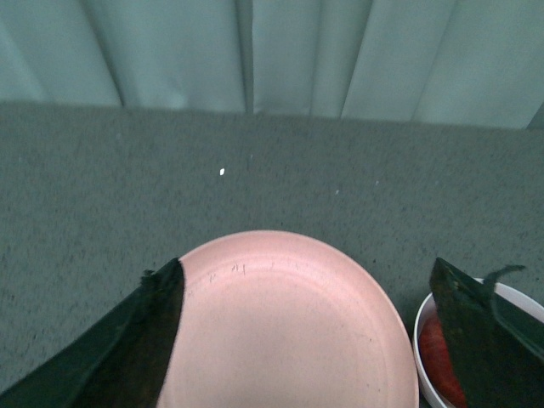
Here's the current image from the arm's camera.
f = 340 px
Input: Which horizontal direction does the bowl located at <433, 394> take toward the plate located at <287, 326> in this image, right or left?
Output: left
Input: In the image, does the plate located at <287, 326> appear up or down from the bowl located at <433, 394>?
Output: up
